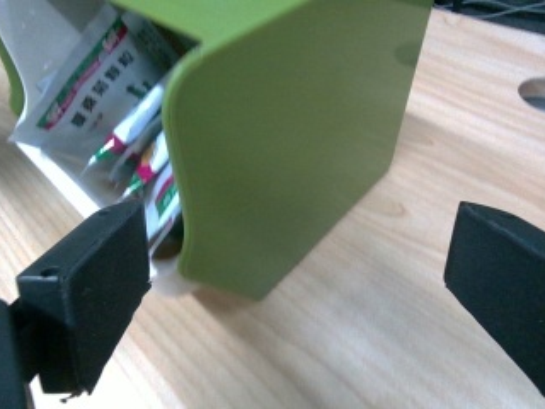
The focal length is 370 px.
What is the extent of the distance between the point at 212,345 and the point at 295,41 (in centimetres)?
13.0

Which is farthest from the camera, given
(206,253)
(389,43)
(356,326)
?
(356,326)

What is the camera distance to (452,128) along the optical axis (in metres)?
0.254

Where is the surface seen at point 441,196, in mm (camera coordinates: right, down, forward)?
(97, -4, 215)

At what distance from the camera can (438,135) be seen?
0.250 metres

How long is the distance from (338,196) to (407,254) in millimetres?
48

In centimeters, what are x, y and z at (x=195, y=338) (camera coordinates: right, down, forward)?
(-3.6, 6.1, 16.8)

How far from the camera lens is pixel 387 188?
0.222 meters

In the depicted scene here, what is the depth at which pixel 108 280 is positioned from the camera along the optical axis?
0.072m

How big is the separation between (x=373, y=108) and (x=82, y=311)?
142mm

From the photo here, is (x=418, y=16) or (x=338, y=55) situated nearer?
(x=338, y=55)

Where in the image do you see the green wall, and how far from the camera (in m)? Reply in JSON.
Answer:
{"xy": [300, 128], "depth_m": 0.125}

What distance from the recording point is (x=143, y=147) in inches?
6.15

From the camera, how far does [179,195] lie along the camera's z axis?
0.322 feet

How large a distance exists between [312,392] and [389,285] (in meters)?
0.063

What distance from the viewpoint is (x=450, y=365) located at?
6.15 inches

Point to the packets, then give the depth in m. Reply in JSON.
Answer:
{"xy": [130, 128], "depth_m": 0.153}

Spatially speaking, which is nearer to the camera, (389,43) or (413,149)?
(389,43)

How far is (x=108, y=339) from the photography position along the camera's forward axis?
72 millimetres
